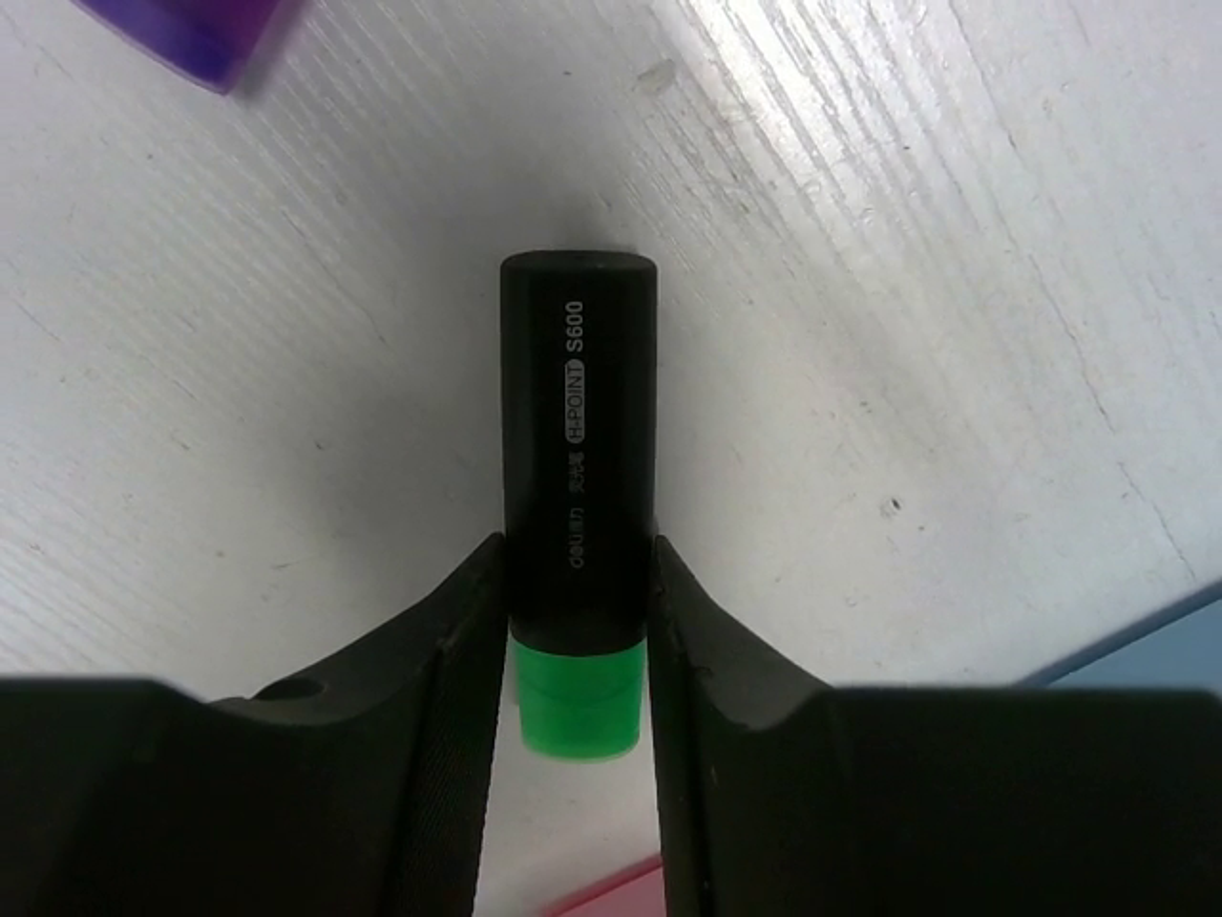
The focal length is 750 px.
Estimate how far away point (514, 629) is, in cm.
14.0
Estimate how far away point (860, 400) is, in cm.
13.4
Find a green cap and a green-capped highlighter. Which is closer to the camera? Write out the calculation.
Green cap: at (579, 702), depth ≈ 13.9 cm
Green-capped highlighter: at (579, 310), depth ≈ 11.2 cm
Compare the depths: 11.2 < 13.9
Closer to the camera: green-capped highlighter
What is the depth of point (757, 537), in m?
0.148
